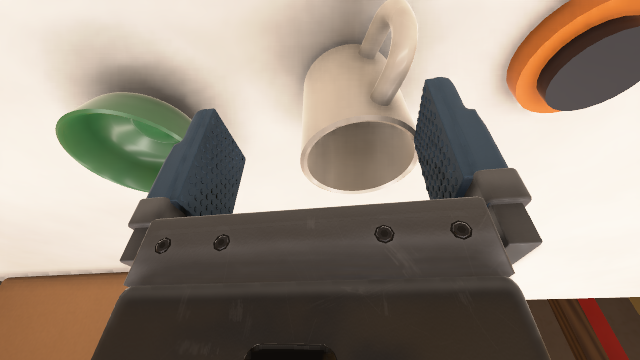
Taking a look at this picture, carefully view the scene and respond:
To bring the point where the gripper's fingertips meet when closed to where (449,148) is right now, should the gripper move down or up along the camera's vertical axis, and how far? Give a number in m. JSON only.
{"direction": "down", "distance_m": 0.017}

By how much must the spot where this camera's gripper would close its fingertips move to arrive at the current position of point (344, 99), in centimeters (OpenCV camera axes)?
(1.2, -1.4, 0.2)

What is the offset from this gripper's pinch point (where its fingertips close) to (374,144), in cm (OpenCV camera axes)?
(4.1, 0.1, 6.1)

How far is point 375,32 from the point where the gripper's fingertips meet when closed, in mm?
62

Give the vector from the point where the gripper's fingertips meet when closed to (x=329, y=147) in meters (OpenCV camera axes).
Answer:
(0.007, 0.003, 0.062)

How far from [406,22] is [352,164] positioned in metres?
0.098

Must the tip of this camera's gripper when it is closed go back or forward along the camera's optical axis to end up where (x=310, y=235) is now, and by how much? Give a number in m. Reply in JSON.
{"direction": "back", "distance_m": 0.063}

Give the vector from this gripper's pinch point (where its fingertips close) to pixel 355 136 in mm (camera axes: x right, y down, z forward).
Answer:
(28, -7, 73)

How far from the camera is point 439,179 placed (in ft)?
0.317

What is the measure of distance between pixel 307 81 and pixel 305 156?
0.060 m

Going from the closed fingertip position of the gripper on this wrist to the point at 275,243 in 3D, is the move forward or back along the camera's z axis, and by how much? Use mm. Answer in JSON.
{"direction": "back", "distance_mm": 62}

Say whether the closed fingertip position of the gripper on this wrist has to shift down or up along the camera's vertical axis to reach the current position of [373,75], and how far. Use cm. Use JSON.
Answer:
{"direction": "up", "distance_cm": 3.1}

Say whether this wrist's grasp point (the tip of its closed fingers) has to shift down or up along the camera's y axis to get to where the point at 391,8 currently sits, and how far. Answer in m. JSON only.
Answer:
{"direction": "up", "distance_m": 0.051}

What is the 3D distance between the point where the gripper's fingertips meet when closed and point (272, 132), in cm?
11.5

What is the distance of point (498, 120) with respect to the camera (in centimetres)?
22.1

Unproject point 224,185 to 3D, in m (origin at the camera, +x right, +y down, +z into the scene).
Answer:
(-0.046, 0.003, 0.123)

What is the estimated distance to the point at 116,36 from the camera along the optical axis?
16.4 centimetres

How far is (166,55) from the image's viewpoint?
0.573 ft

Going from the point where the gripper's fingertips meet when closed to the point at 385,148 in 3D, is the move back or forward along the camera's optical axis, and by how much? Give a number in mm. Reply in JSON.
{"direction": "forward", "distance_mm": 51}
